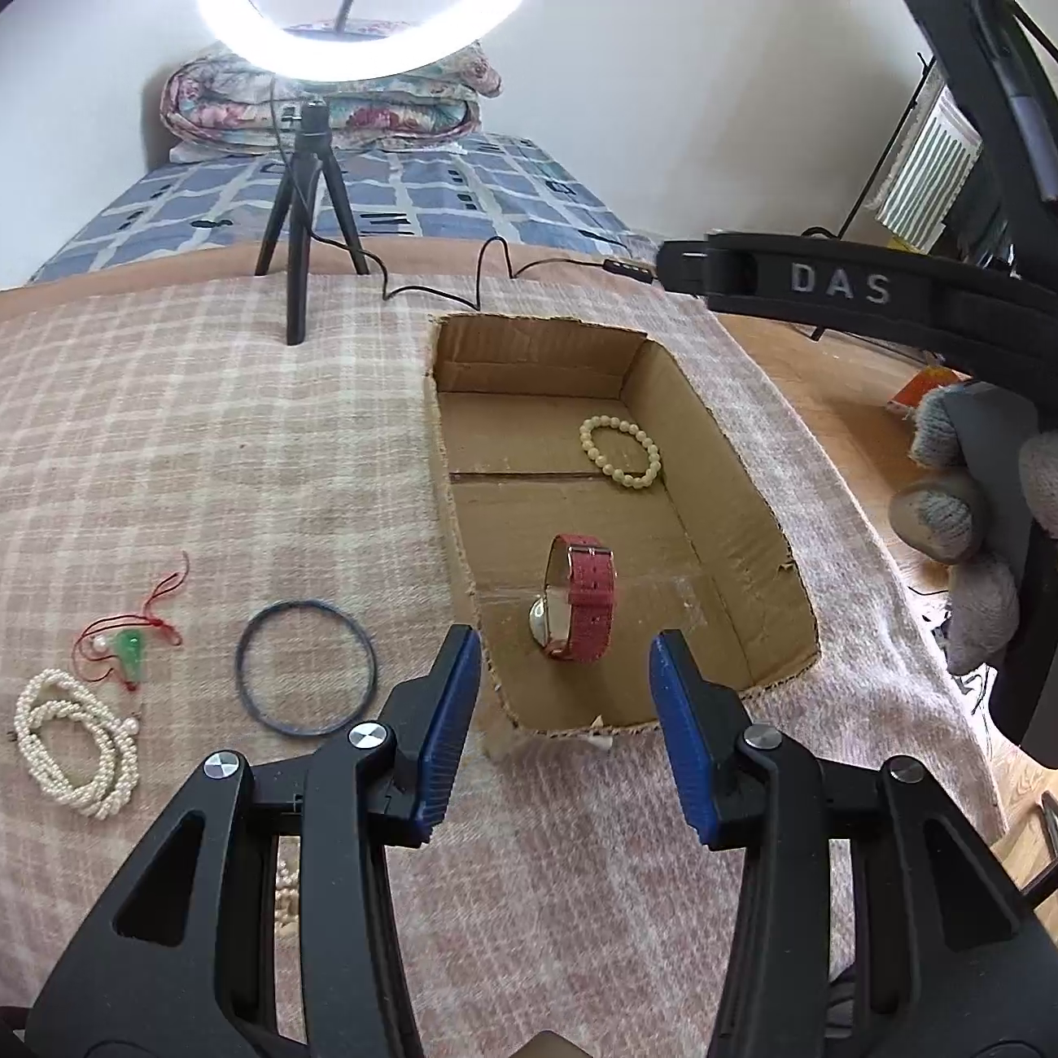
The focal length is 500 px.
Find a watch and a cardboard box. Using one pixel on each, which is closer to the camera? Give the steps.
Watch: at (579, 607), depth ≈ 20.4 cm
Cardboard box: at (738, 505), depth ≈ 29.0 cm
Depths: 20.4 < 29.0
Answer: watch
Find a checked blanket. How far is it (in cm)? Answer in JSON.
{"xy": [152, 455], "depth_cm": 24.2}
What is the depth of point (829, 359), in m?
1.556
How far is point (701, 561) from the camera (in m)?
0.311
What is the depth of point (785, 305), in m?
0.090
